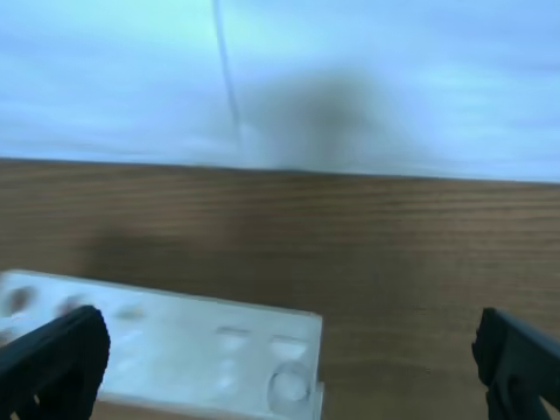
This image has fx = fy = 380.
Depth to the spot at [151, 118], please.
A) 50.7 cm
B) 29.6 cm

B)

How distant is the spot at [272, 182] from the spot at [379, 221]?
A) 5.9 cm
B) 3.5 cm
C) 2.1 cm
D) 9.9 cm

D)

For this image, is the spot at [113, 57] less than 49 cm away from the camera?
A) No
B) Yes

B)

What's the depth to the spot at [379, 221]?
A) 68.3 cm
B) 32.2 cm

B)

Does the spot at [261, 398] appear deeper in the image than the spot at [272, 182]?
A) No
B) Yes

A)

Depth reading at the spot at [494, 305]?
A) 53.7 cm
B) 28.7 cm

B)

